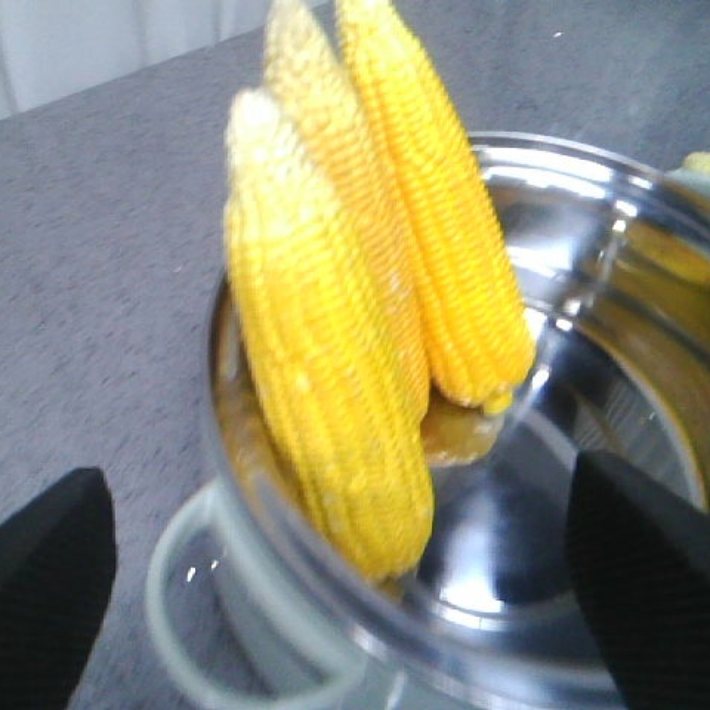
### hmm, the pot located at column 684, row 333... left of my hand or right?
It's right for the pot located at column 684, row 333.

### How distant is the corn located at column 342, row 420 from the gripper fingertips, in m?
Roughly 0.121 metres.

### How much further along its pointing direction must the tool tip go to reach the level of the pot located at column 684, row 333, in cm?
Something like 19.9 centimetres.

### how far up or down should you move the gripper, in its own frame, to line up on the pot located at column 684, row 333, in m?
Shift 0.051 metres down.

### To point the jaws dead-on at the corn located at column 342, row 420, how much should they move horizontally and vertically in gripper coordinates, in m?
It's 0.003 metres right and 0.046 metres down.

